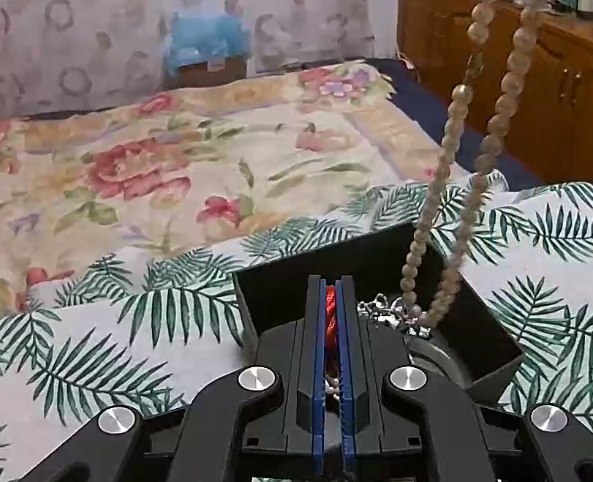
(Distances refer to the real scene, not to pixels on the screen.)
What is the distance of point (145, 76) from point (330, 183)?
136.0 cm

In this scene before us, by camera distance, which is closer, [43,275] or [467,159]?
[43,275]

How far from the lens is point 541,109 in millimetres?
1368

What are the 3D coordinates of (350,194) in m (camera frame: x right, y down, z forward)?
(0.110, -0.093, 0.907)

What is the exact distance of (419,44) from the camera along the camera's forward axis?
197.7 centimetres

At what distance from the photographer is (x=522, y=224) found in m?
0.38

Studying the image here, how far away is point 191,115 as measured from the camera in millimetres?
1221

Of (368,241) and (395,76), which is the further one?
(395,76)

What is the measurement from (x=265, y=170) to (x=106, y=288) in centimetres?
49.2

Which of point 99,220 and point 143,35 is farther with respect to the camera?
point 143,35

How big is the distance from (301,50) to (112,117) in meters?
1.09

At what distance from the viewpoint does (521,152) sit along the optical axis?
5.028ft

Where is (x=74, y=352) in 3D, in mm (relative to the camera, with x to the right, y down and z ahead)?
(-163, 85, 296)

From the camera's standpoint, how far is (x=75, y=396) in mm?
268

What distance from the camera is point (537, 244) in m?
0.36

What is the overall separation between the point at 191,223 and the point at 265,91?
630 mm

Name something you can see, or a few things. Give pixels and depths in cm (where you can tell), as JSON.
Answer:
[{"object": "pearl necklace", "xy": [485, 91]}, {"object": "red bead string", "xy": [330, 317]}, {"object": "black box", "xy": [485, 336], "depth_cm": 24.6}, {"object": "floral bedspread", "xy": [156, 171], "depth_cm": 101.4}]

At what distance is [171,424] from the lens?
7.8 centimetres
